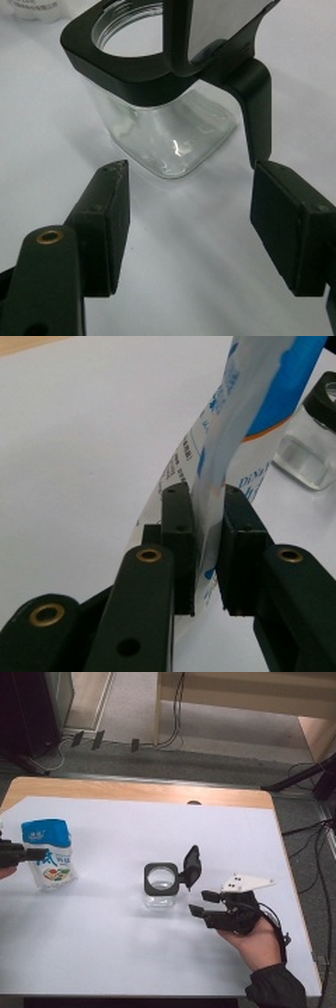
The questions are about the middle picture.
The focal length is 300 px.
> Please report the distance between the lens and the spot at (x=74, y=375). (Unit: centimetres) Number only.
31.4
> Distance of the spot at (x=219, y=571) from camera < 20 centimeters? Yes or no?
Yes
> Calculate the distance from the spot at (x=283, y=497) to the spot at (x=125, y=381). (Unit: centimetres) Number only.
20.6
